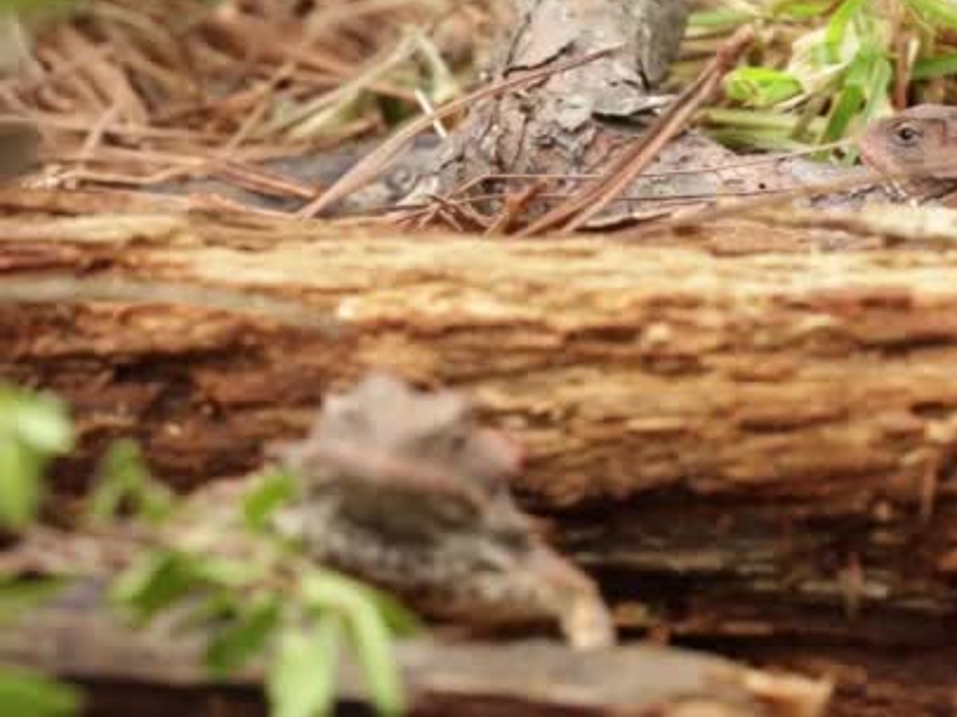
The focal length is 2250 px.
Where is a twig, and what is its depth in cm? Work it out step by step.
Position in the image: (423, 123)
Edge pixels: (298, 213), (616, 48)
Apparent size = √((616 - 298)² + (213 - 48)²) = 358 px
Physical size ≈ 6.0 cm
Distance = focal length × physical size / apparent size = 2250 × 6.0 / 358 = 37.7 cm
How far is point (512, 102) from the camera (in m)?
0.350
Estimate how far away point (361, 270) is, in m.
0.279
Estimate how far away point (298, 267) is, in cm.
28.0
